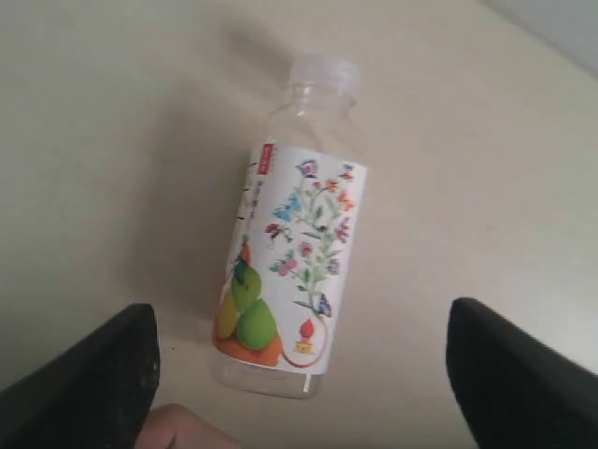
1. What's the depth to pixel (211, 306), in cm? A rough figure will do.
I'd say 29 cm.
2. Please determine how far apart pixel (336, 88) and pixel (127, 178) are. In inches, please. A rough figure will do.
5 in or so.
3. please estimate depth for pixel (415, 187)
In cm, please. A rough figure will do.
It's 32 cm away.
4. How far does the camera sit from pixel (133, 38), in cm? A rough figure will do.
Close to 28 cm.
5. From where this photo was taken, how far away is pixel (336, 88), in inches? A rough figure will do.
Roughly 11 in.
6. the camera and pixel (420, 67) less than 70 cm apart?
Yes.
